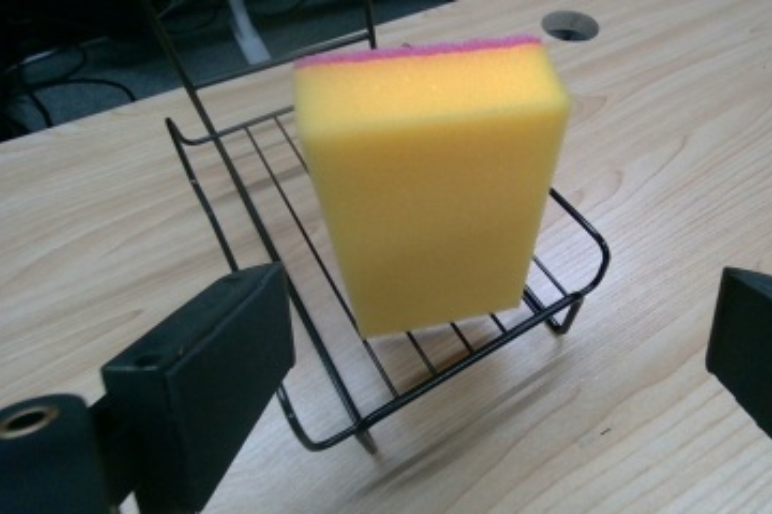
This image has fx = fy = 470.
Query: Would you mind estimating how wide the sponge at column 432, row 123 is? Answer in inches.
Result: To fit around the sponge at column 432, row 123, the fingers should spread 2.6 inches.
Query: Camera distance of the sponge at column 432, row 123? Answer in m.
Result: Relative to the camera, the sponge at column 432, row 123 sits at a depth of 0.116 meters.
